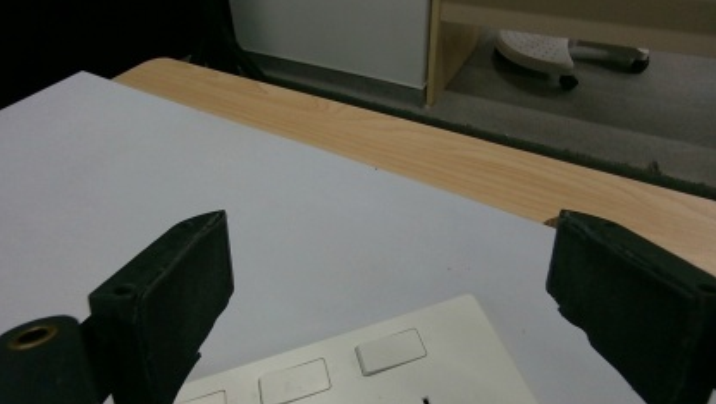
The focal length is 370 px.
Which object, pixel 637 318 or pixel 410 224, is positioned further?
pixel 410 224

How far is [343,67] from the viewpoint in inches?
60.55

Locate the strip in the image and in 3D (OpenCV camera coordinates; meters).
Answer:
(355, 372), at (-0.001, 0.073, 0.160)

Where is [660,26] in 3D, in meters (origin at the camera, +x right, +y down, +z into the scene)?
(0.802, -0.466, 0.991)

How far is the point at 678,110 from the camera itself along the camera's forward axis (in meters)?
1.362

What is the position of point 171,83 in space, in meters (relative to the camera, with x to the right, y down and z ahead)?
(-0.230, -0.146, 0.458)

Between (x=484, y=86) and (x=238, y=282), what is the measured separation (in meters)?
1.555

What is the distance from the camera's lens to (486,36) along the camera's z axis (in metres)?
1.871

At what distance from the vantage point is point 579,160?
1.215 m

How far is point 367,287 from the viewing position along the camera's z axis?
0.216 m

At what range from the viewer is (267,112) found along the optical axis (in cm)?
39.6

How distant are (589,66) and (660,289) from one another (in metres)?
1.920

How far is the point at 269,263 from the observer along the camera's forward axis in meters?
0.233

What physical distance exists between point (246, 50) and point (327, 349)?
180.4 centimetres

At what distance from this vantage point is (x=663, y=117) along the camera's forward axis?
134.2 centimetres

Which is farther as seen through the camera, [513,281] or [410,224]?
[410,224]

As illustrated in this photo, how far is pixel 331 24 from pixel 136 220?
1.362 metres

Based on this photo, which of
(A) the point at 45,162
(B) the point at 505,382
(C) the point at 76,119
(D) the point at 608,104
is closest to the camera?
(B) the point at 505,382
